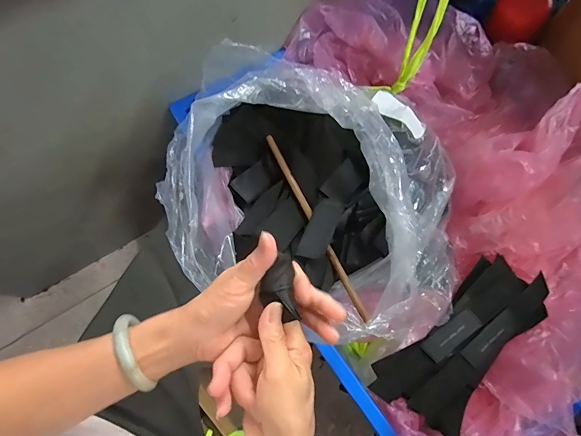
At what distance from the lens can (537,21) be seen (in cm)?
73.5

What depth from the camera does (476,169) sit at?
63.5cm

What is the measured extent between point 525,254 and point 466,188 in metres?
0.152

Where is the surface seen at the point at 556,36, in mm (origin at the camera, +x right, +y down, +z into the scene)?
(515, -351, 697)

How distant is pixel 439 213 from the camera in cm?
58.6

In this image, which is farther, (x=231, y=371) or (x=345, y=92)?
(x=345, y=92)

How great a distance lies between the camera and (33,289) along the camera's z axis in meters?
1.023

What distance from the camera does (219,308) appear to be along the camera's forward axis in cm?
30.1

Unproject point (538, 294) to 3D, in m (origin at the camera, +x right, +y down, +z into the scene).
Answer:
(0.407, 0.125, 0.572)

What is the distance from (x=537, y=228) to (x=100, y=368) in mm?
664

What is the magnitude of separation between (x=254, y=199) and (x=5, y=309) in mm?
872

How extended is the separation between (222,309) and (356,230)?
0.295m

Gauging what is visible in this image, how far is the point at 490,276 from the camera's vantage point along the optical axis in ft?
2.004

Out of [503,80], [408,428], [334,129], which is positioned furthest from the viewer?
[503,80]

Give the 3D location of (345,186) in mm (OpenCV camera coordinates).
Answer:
(92, -53, 607)

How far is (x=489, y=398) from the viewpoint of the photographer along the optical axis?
571 mm

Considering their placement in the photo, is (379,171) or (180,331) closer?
(180,331)

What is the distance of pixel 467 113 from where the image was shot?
0.688 metres

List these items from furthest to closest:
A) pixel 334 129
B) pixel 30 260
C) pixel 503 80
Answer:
pixel 30 260, pixel 503 80, pixel 334 129

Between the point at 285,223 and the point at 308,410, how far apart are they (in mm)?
325

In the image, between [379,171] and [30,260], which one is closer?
[379,171]

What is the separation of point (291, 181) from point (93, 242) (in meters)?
0.648

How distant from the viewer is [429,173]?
575 mm
